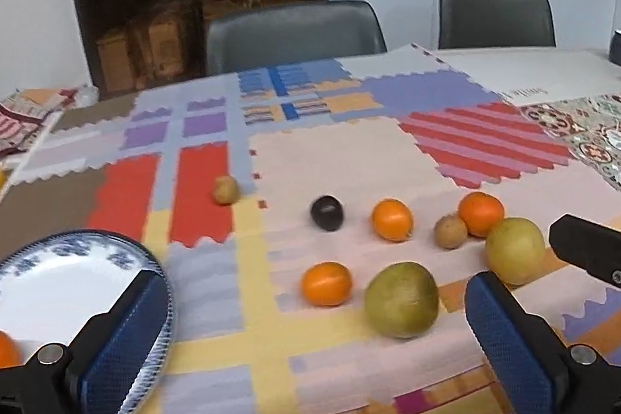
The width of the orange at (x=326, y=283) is 34 millimetres.
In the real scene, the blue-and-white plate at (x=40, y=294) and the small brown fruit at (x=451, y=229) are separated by 346 millimetres, point to point.
